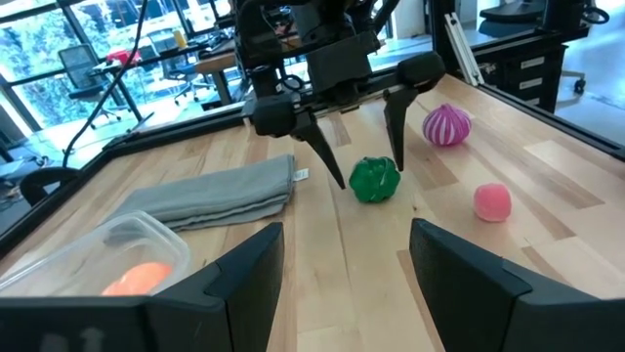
Query: Less than 0.6 m from the camera: is that where the spiky purple ball is?
Result: Yes.
